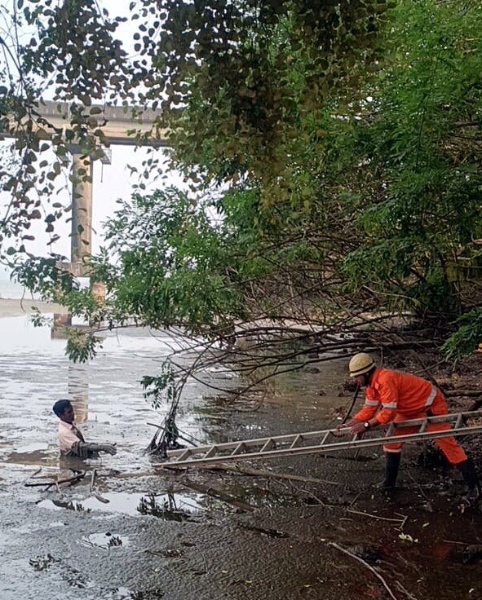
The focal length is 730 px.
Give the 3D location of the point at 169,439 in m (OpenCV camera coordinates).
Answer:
(-0.95, 1.85, 9.68)

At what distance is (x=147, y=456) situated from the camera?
9.67 metres

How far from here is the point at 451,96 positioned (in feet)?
17.8

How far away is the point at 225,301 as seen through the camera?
8.57 metres

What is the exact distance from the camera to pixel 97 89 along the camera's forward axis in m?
3.54

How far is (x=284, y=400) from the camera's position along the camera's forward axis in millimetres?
14779

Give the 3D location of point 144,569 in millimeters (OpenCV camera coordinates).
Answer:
(-771, 2159, 5848)

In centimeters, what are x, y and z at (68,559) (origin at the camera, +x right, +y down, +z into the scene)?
(-142, 214, 599)

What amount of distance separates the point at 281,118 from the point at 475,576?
421 cm

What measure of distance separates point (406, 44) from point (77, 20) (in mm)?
3224

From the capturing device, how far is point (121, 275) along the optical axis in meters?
10.2

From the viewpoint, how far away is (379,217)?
584 cm

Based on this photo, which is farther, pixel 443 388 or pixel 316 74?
pixel 443 388

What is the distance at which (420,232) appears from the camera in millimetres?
5753

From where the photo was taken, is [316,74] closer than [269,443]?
Yes

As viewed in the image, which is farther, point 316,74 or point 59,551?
point 59,551

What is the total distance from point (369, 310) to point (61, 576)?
560 cm

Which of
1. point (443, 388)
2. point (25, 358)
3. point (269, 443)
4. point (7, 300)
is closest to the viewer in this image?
point (269, 443)

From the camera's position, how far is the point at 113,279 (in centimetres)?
1053

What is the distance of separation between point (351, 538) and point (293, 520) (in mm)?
704

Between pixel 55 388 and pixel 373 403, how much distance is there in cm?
950

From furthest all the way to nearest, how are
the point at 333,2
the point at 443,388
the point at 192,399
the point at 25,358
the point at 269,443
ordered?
1. the point at 25,358
2. the point at 192,399
3. the point at 443,388
4. the point at 269,443
5. the point at 333,2

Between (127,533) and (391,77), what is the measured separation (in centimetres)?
463
